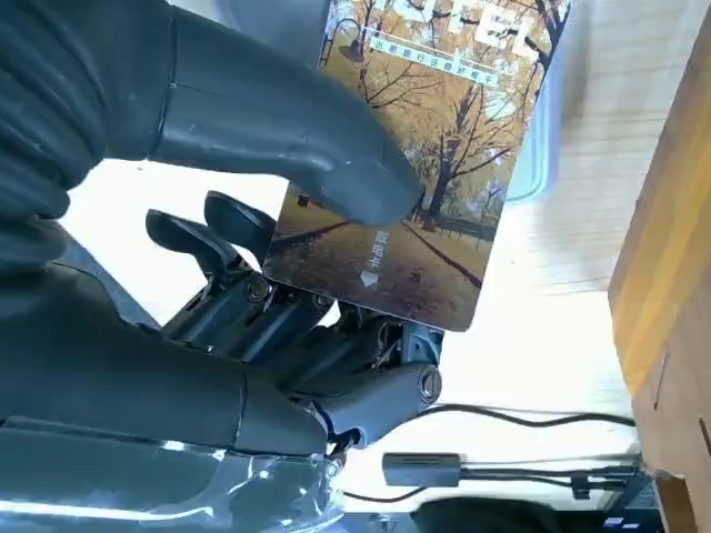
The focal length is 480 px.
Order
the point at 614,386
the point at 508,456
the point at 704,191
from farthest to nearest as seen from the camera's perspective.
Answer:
the point at 508,456
the point at 614,386
the point at 704,191

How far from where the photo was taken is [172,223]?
150mm

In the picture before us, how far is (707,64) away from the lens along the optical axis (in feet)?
0.452

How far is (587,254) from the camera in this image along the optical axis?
22.3cm

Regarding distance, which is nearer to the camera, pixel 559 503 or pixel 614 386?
pixel 614 386

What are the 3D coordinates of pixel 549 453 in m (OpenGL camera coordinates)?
(0.170, -0.165, -0.405)

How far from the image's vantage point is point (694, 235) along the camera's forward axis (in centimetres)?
14.4

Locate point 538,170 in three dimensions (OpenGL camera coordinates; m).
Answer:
(0.074, 0.039, -0.189)

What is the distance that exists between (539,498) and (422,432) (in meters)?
0.214

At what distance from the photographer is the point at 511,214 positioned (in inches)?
8.23

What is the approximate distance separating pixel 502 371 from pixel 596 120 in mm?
183

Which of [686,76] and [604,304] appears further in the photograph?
[604,304]

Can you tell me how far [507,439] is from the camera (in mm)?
386

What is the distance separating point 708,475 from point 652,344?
5.6cm

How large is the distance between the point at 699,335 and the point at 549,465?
34.0 cm

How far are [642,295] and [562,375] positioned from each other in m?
0.132

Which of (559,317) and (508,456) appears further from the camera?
(508,456)

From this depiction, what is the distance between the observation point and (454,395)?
0.340 m

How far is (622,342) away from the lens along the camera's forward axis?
0.679 feet

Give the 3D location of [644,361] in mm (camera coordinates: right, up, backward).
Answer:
(117, -39, -184)

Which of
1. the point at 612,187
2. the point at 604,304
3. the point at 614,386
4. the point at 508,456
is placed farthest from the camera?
the point at 508,456

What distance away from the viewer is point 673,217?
160mm

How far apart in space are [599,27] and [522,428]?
0.988ft
